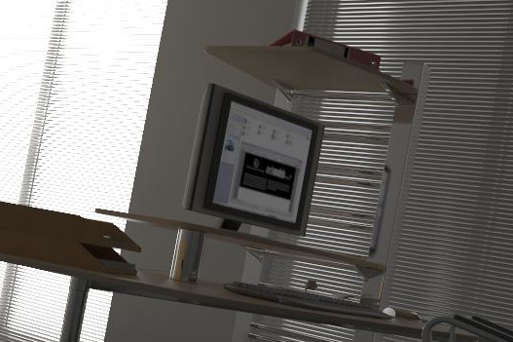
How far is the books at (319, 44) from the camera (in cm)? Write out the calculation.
Endpoints: (278, 39), (380, 61)
Real span ≈ 34.3 cm
Span in pixels = √((380 − 278)² + (61 − 39)²) = 104 px
Focal length ≈ 860 px
Depth = focal length × real span / span in pixels = 860 × 34.3 / 104 = 283.6 cm
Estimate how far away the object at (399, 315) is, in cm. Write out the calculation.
Endpoints: (382, 311), (420, 317)
Real span ≈ 11.9 cm
Span in pixels = √((420 − 382)² + (317 − 311)²) = 38 px
Depth = focal length × real span / span in pixels = 860 × 11.9 / 38 = 269.3 cm
